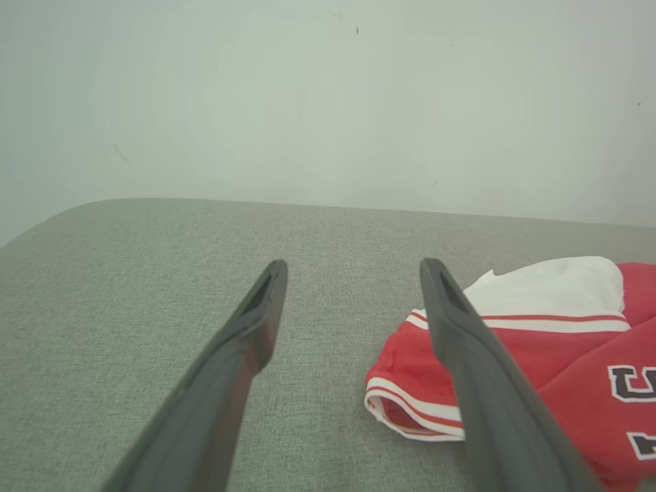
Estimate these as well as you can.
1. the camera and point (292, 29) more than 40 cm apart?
yep
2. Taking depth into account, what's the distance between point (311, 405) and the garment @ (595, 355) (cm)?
17.6 cm
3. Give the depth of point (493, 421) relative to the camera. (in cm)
5.9 cm
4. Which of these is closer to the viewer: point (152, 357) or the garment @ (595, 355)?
the garment @ (595, 355)
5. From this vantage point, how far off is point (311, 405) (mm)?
206 mm
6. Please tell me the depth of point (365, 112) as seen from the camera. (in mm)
603 mm
